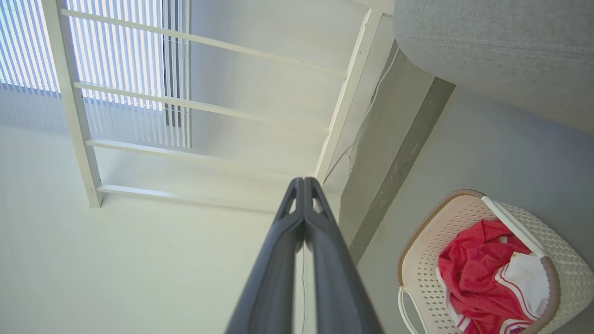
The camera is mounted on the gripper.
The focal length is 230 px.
A string stretched from the surface at (x=522, y=17) to the surface at (x=139, y=28) would measure 84 cm.
The depth of the surface at (x=139, y=28) is 64 cm.
A straight line from the surface at (x=349, y=29) to the surface at (x=181, y=128) would be 77 cm long.
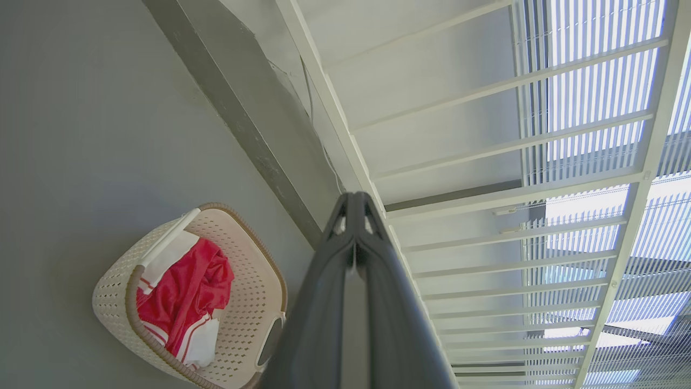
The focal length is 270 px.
A string stretched from the surface at (x=224, y=207) to the surface at (x=230, y=344) would measure 27 cm.
The depth of the surface at (x=219, y=156) is 65 cm.
A straight line from the surface at (x=428, y=57) to the surface at (x=467, y=191) would be 56 cm long.
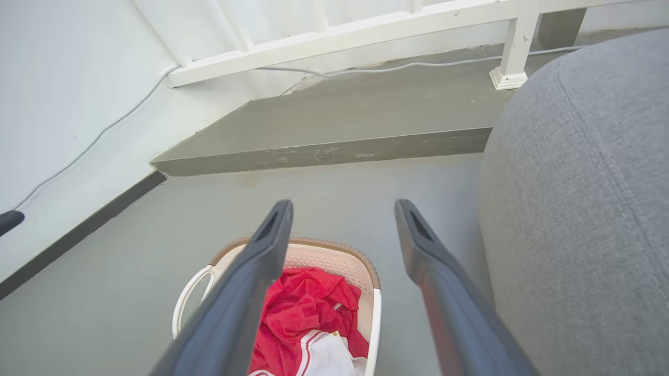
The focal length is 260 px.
A string stretched from the surface at (x=251, y=288) to the surface at (x=153, y=201) would measure 90 cm.
The depth of the surface at (x=153, y=91) is 69 cm.
A straight line from the surface at (x=469, y=54) to the surface at (x=429, y=89) would be 18 cm long.
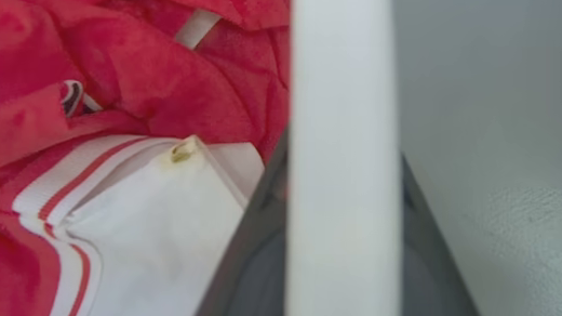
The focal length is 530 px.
A string stretched from the surface at (x=225, y=34) to the surface at (x=76, y=294) would measure 9 cm.
The depth of the surface at (x=230, y=157) is 17 cm.
A straight line from the surface at (x=135, y=260) to the surface at (x=110, y=37) would be 7 cm long.
